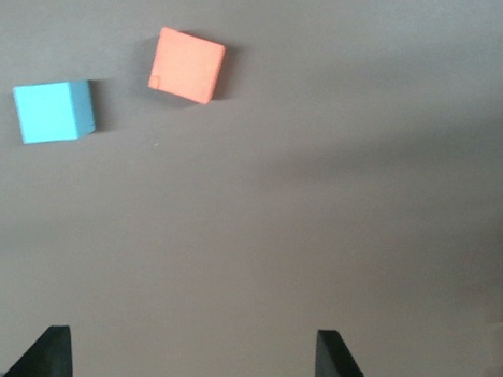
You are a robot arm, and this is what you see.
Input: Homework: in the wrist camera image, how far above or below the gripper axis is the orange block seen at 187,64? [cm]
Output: 17 cm up.
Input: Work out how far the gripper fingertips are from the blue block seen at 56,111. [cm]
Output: ~34 cm.
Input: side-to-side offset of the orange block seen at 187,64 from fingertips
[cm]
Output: 2 cm left.
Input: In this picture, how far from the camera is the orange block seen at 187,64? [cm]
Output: ~42 cm.
